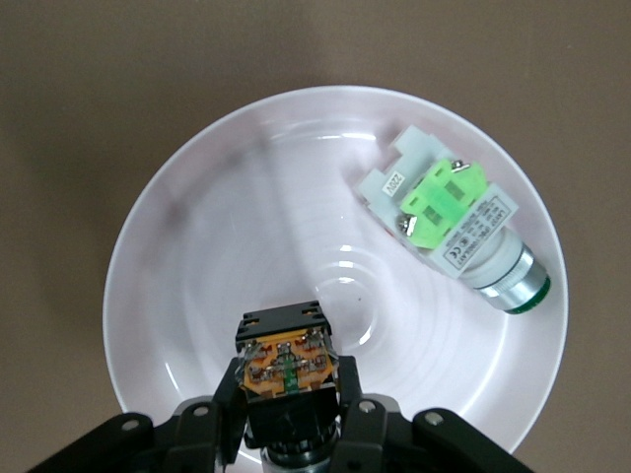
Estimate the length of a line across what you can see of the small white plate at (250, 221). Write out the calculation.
Physical span ≈ 17.5 cm
Edges: (116, 245), (565, 278)
Apparent span = √((565 − 116)² + (278 − 245)²) = 450 px
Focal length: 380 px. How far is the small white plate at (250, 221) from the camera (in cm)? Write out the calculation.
Distance from the camera = focal length × physical span ÷ apparent span = 380 × 17.5 ÷ 450 = 14.8 cm
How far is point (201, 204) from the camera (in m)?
0.152
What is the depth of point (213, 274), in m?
0.158
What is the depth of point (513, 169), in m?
0.145
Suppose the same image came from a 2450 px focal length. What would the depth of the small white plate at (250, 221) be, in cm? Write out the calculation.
Distance from the camera = focal length × physical span ÷ apparent span = 2450 × 17.5 ÷ 450 = 95.3 cm
